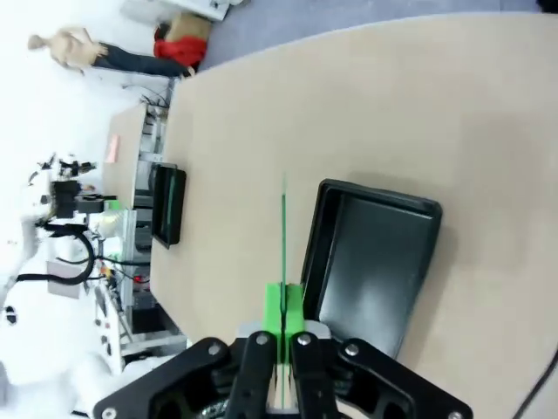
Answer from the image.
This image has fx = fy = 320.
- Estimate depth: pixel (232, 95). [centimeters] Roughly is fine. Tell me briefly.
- The scene depth at pixel (232, 95) is 54 cm.
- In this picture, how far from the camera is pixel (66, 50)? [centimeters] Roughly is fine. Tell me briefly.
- Along the camera's viewing axis, pixel (66, 50) is 199 cm out.
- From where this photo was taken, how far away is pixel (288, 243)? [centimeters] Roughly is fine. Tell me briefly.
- Pixel (288, 243) has a depth from the camera of 42 cm.
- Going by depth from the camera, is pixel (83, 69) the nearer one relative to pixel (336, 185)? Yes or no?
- no
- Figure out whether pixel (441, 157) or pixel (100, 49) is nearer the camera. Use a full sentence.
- Out of pixel (100, 49) and pixel (441, 157), closest to the camera is pixel (441, 157).
